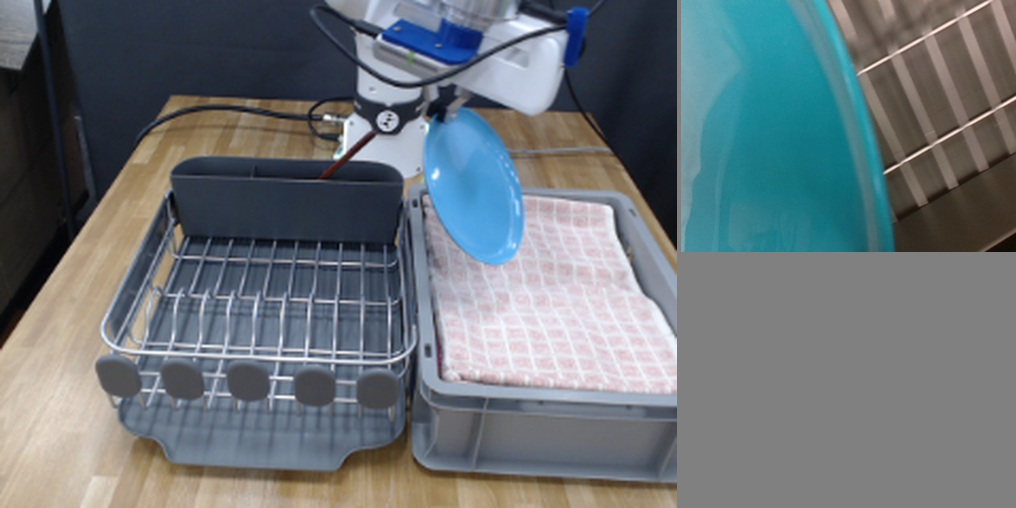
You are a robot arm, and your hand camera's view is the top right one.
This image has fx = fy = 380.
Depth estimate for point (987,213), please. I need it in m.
Roughly 0.264 meters.
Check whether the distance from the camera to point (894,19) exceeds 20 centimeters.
yep
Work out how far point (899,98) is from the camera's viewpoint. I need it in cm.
Depth: 32.7 centimeters.
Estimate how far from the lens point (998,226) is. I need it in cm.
Point (998,226) sits about 24.3 centimeters away.
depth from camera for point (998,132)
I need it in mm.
Estimated at 340 millimeters.
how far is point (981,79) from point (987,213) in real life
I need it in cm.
That's roughly 12.5 centimeters.
